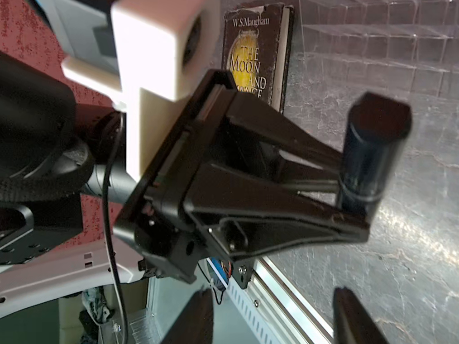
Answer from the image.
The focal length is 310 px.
**With columns numbered from the right edge, is the column shift that would bring the organizer located at [392, 35] to the centre positive or negative? Return JSON.**
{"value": "positive"}

**On which side should I place a label so it sits over the organizer located at [392, 35], left or right? Return JSON.**
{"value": "right"}

